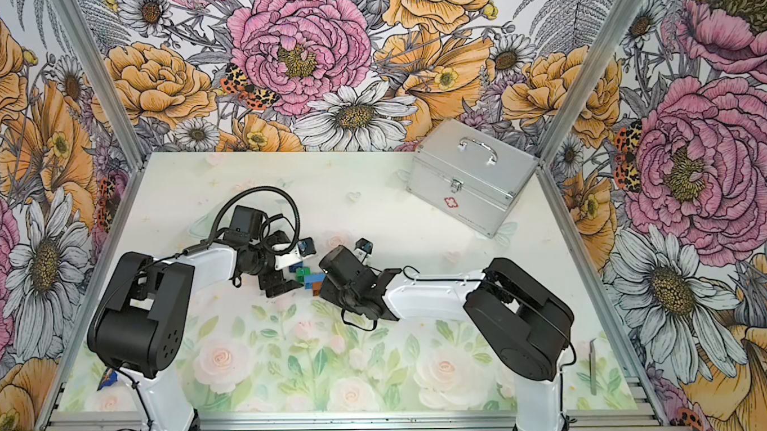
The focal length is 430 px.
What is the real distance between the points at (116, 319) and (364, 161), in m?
0.881
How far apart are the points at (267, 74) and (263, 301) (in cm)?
55.1
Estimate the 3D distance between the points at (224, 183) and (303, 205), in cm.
23.3
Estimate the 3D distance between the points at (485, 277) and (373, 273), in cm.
24.6
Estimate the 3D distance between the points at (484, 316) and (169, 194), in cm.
89.3
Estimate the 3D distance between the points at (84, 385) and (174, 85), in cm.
70.6
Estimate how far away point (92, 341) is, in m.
0.499
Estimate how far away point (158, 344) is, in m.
0.490
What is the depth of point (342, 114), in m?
1.167
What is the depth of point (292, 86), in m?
1.095
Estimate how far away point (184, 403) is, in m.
0.648
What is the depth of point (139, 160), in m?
1.251
